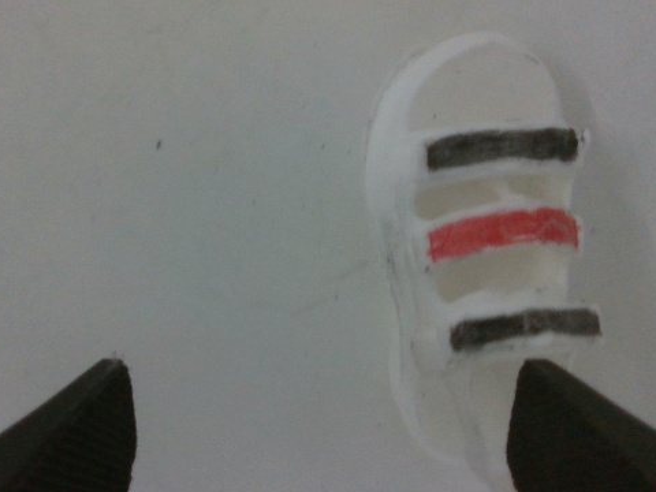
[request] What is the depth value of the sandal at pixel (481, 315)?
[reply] The camera is 0.174 metres from the sandal at pixel (481, 315).
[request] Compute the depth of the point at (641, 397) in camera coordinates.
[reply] It's 0.235 metres away.
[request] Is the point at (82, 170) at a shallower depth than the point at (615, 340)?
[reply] Yes.
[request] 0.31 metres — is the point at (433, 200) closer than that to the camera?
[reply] Yes.
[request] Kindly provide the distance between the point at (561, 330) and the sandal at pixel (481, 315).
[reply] Around 0.023 metres.
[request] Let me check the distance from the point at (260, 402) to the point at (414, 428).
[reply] Just about 0.055 metres.
